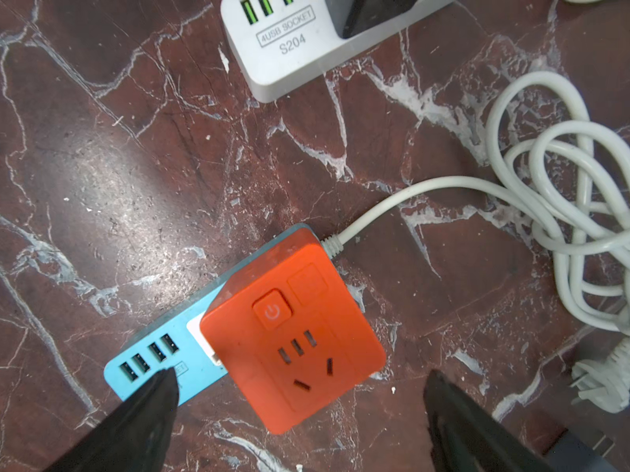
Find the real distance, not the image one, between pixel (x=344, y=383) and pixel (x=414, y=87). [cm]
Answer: I get 18.4 centimeters.
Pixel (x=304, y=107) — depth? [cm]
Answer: Around 18.3 centimeters.
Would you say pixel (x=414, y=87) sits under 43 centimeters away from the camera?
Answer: Yes.
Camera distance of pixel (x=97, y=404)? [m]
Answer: About 0.193 meters.
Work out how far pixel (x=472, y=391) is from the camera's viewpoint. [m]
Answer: Its depth is about 0.240 meters.
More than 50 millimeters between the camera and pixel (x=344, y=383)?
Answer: Yes.
